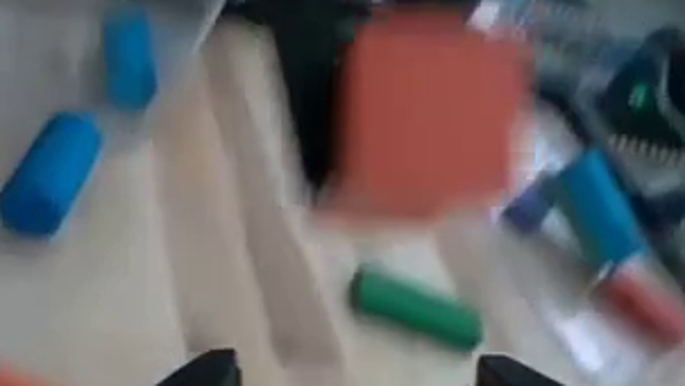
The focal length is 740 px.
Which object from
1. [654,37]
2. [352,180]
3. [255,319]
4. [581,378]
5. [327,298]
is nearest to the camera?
[352,180]

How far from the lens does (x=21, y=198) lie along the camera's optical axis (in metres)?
0.310

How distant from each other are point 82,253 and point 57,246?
11 millimetres

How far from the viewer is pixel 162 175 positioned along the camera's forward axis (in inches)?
15.35

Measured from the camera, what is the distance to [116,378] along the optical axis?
0.289 metres

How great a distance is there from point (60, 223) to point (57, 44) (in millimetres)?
155

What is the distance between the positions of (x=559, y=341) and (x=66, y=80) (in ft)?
1.068

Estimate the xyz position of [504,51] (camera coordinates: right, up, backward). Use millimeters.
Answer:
(28, 24, -132)

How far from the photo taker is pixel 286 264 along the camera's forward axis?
0.386 meters

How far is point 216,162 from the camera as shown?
1.376 feet

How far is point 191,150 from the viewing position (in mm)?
416

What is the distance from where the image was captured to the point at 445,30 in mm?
131

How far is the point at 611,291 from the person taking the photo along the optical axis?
0.502m

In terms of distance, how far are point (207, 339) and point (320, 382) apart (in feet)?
0.188

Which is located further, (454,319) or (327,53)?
(454,319)

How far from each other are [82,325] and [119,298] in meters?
0.024

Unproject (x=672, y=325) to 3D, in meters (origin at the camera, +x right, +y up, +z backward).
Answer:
(0.217, -0.088, -0.493)

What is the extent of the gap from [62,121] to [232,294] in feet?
0.385

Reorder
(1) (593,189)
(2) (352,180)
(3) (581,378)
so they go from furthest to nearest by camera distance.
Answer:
(1) (593,189) > (3) (581,378) > (2) (352,180)

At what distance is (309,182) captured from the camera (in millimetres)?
143

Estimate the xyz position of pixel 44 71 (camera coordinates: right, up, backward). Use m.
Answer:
(-0.166, 0.067, -0.405)

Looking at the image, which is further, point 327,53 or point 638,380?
point 638,380

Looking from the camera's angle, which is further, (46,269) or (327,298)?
(327,298)
